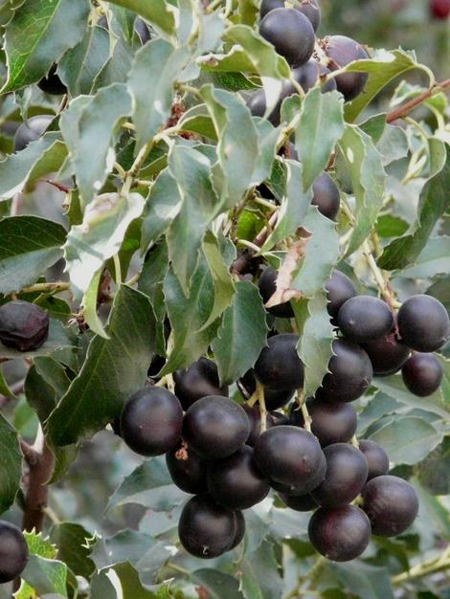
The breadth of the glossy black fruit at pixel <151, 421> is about 1.7cm.
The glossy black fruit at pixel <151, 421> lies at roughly 40.9cm from the camera.
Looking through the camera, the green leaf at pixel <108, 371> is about 42.2cm away.
